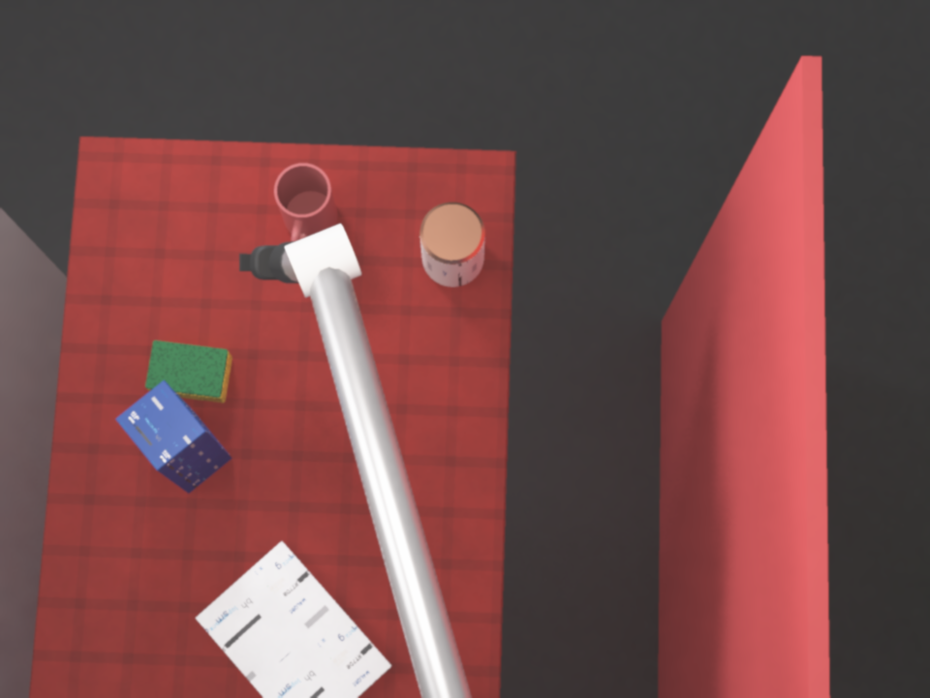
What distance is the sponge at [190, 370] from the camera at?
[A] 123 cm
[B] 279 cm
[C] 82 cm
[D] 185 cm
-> D
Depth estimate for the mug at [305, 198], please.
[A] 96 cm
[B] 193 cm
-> B
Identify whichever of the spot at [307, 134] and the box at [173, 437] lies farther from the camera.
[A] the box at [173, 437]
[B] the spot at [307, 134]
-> B
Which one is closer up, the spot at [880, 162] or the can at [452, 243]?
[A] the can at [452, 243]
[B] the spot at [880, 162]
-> A
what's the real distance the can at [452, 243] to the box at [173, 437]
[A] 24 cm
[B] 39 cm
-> B
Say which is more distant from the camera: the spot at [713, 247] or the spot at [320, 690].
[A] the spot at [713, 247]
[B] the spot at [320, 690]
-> A
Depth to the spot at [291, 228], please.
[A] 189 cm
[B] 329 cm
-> A
